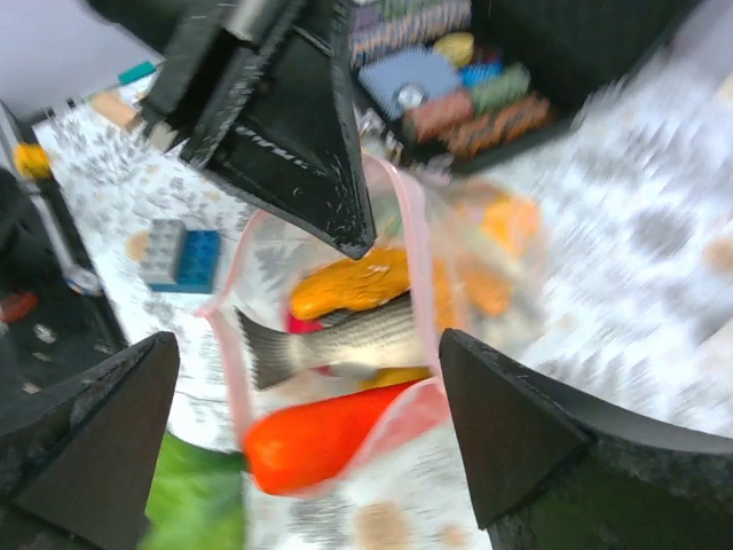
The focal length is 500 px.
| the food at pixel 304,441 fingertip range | 13.1 cm. |
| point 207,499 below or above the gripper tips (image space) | Below. |
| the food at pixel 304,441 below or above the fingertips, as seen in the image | Below. |
